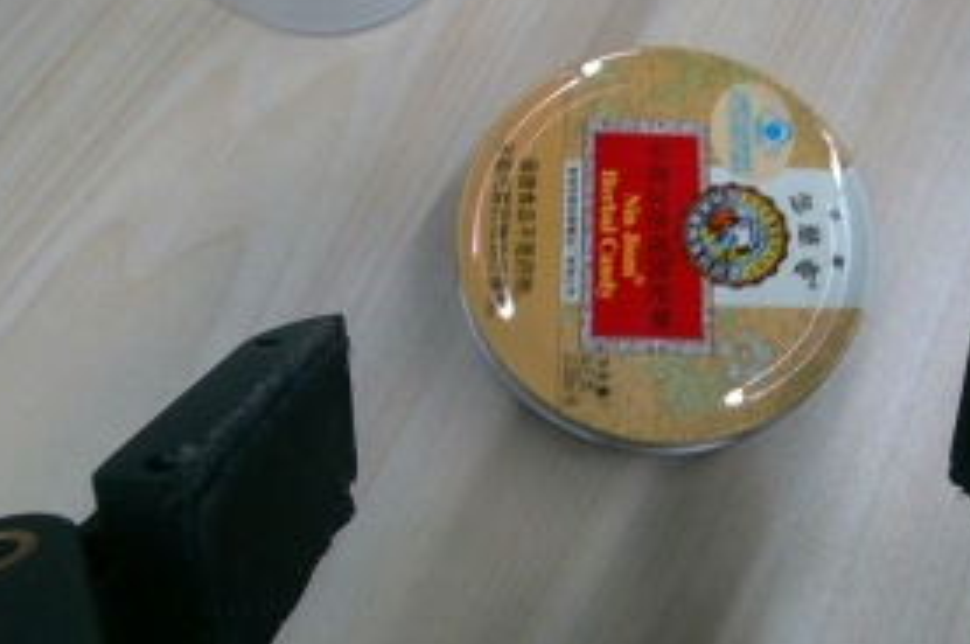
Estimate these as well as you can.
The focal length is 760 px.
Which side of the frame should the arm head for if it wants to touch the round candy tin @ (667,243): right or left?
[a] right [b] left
[a]
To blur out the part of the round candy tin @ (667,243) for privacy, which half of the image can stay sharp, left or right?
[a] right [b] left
[b]
